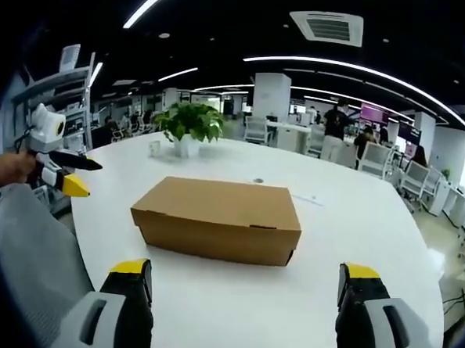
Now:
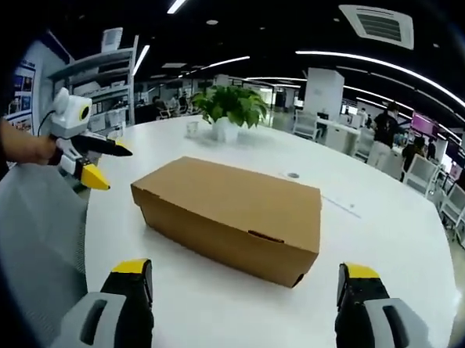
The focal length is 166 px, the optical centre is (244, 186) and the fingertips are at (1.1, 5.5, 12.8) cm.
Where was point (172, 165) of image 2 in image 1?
[160, 186]
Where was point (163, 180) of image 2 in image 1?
[157, 200]
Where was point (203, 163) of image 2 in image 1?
[186, 180]
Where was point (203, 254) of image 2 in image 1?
[201, 256]
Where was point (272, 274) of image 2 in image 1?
[266, 258]
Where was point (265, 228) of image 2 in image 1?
[258, 221]
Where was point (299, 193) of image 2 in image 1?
[271, 193]
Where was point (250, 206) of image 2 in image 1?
[239, 208]
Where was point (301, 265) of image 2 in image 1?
[289, 243]
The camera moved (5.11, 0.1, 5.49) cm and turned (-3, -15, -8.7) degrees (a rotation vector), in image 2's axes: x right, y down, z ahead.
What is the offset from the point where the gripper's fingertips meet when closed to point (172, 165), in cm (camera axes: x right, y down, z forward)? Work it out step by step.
Same point in image 1: (160, 186)
Lens distortion: too large to triangulate
Depth ≈ 30.9 cm
Right of the camera ≈ -14.4 cm
Down from the camera ≈ -4.2 cm
From the fingertips = (right, down, depth) − fingertips = (-14.4, -4.2, 30.9) − (1.1, 5.5, 12.8) = (-15.5, -9.7, 18.1) cm
Would closing now pinch that exact spot? no
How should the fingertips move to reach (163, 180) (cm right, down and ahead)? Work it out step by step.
Same point in image 1: (157, 200)
Lens distortion: noticeable, but triangulation still works here
With the camera's turn undone = (157, 200) rotated by (3, 15, 8.7) degrees = (206, 181)
Disparity in x = 206 − 163 = 43 px
Pixels from centre = 206 − 244 = -38 px
Depth = (focal length × move right − pixels from centre × move ahead) ÷ disparity = (166 × 5.11 − (-38) × 5.49) ÷ 43 = (848.26 − (-208.62)) ÷ 43 = 1056.88 ÷ 43 = 24.6 cm
Right of the camera ≈ -13.1 cm
Down from the camera ≈ -1.0 cm
From the fingertips = (right, down, depth) − fingertips = (-13.1, -1.0, 24.6) − (1.1, 5.5, 12.8) = (-14.2, -6.5, 11.8) cm
Would closing now pinch that exact spot? no
